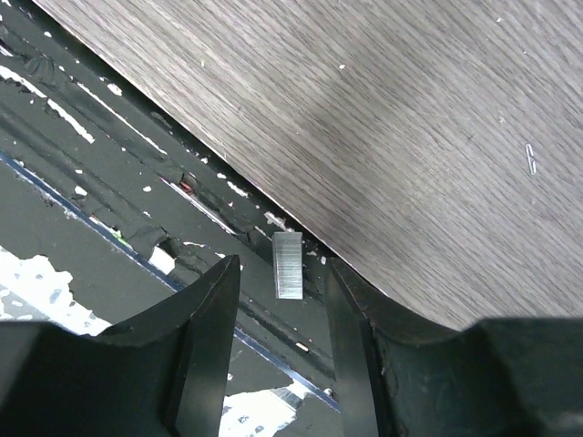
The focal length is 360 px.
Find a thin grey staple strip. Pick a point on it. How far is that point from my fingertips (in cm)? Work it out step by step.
Where the fingertips would meet: at (281, 265), depth ≈ 14.9 cm
Thin grey staple strip: at (286, 241), depth ≈ 15.7 cm
Ahead = object depth − fingertip depth = 15.7 − 14.9 = 0.8 cm
Right of the fingertips ≈ 0.2 cm
Down from the fingertips ≈ -0.9 cm
Straight-line distance = √(ahead² + right² + down²) = √(0.8² + 0.2² + (-0.9)²) = 1.2 cm
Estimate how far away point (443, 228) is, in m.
0.148
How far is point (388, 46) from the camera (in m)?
0.127
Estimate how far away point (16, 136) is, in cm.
15.6
